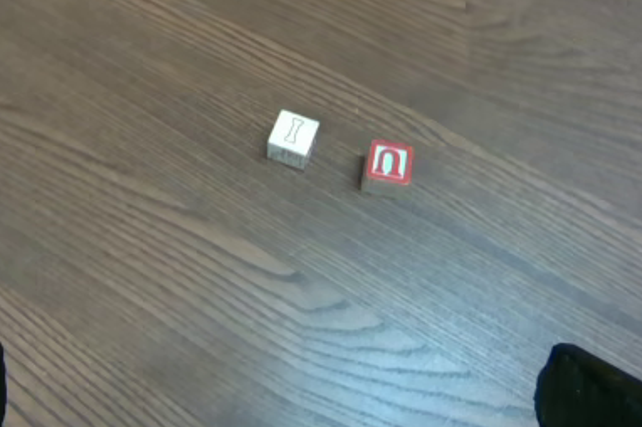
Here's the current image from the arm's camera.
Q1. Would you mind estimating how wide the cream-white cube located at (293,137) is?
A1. Approximately 1.2 inches

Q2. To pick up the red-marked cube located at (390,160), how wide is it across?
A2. Approximately 1.3 inches

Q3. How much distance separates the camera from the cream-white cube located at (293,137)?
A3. Approximately 15.7 inches

